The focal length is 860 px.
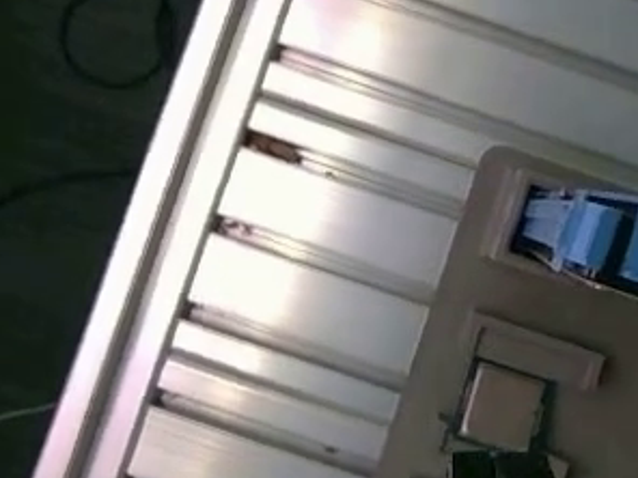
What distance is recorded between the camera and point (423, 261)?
37.8cm

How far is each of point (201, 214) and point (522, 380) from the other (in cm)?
15.7

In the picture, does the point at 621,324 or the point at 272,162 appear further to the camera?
the point at 272,162

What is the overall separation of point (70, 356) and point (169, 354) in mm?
922

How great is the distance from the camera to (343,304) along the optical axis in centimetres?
38.3

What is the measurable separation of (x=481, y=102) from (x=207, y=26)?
0.413ft

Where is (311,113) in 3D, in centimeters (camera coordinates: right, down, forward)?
(-0.3, -5.6, 38.2)

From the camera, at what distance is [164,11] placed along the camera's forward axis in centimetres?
122.8

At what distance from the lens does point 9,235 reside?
4.159 ft

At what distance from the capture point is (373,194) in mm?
380

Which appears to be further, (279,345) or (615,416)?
(279,345)

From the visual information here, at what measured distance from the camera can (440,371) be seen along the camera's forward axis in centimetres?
37.0

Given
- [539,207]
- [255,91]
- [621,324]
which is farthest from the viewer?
[255,91]

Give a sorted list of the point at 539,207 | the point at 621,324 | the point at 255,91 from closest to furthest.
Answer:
the point at 539,207, the point at 621,324, the point at 255,91

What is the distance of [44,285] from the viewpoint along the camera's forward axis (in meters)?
1.266

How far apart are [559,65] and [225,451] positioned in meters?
0.225

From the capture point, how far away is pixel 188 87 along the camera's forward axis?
15.14 inches

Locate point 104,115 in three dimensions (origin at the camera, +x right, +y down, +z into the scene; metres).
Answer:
(-0.298, -0.177, 1.245)

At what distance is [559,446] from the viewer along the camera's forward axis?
366 millimetres

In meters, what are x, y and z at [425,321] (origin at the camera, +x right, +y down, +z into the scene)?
(0.047, 0.036, 0.378)

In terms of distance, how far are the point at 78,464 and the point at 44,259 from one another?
0.911m

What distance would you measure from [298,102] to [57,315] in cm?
96.7
